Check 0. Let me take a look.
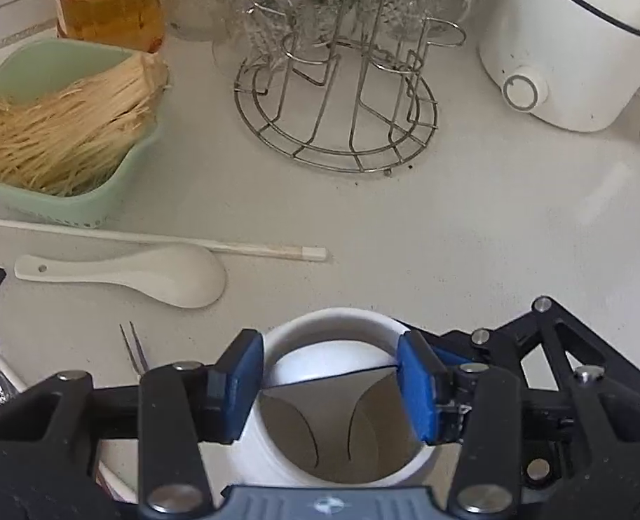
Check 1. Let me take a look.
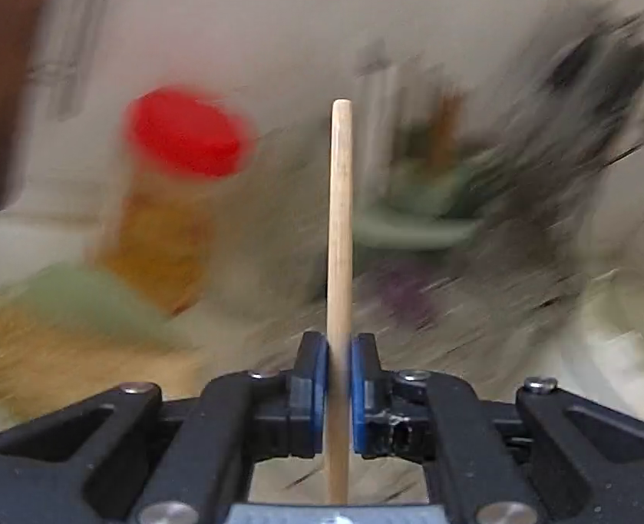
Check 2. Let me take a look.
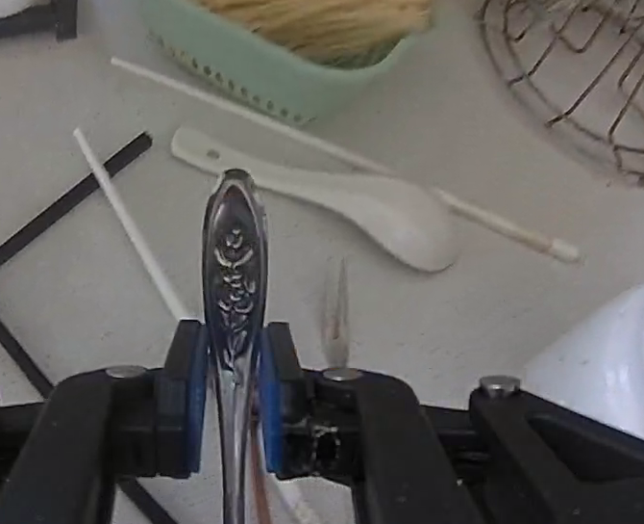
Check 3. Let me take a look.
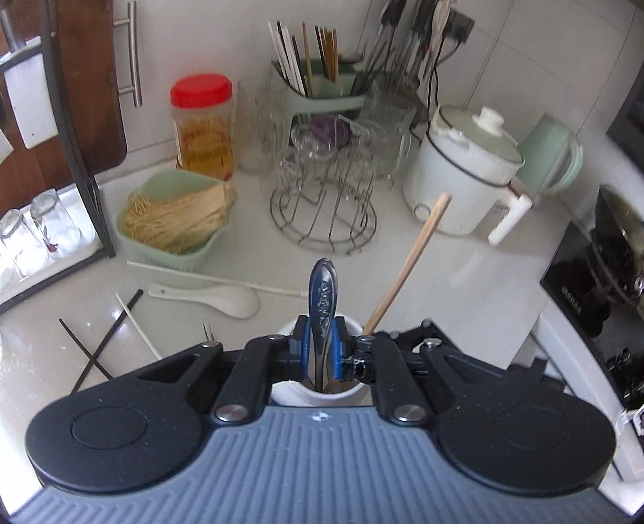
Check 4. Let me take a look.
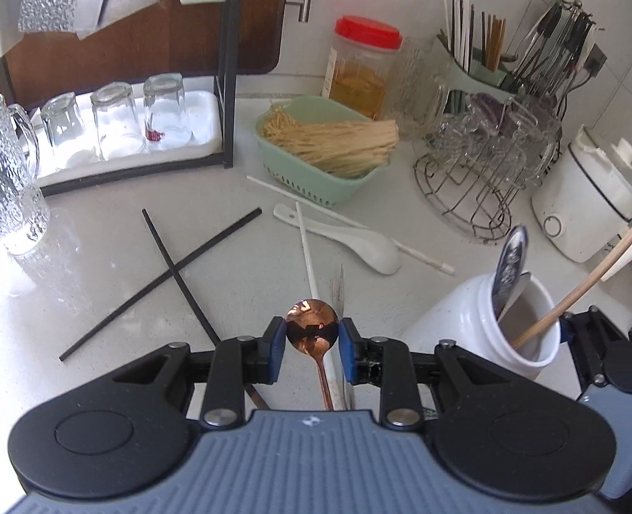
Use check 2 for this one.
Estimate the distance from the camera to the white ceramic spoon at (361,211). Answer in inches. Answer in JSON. {"result_in": 12.5}
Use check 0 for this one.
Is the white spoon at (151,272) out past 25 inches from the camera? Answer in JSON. {"result": false}
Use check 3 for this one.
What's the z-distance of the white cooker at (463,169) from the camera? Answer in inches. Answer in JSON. {"result_in": 16.1}
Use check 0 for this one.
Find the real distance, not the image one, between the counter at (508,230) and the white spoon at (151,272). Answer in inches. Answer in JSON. {"result_in": 10.2}
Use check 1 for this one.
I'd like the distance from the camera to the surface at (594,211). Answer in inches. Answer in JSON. {"result_in": 35.4}
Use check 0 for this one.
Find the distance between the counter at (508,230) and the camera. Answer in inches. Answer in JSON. {"result_in": 15.1}
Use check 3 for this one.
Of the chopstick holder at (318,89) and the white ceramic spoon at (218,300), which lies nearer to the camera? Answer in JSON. {"result": "white ceramic spoon"}
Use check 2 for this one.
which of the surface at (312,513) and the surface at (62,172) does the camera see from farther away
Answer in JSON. {"result": "surface at (62,172)"}
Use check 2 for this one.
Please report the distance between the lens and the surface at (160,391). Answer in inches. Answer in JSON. {"result_in": 4.0}
